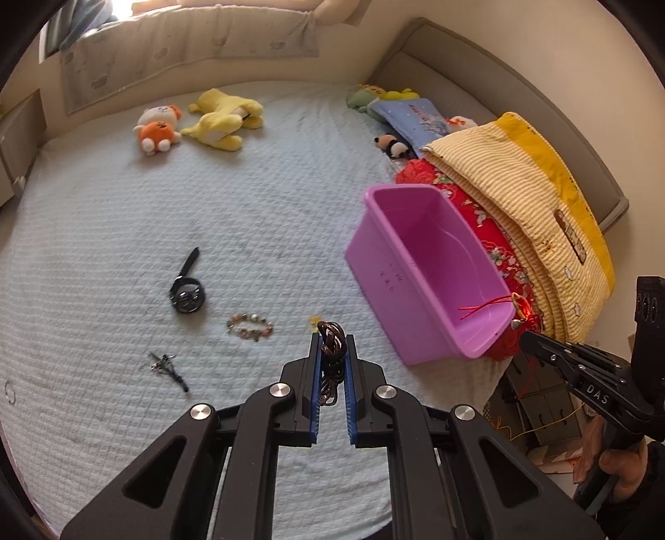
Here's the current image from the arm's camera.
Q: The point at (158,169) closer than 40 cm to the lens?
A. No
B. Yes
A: A
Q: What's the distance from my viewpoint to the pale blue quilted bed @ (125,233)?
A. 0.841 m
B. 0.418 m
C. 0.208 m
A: B
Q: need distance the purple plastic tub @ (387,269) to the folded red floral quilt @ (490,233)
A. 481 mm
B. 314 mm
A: B
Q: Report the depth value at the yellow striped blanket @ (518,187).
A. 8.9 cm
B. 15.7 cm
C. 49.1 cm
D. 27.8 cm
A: C
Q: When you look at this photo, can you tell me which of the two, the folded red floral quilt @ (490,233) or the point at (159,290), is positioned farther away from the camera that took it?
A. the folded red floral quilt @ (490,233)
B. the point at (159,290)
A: A
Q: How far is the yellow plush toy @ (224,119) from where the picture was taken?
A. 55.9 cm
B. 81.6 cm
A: A
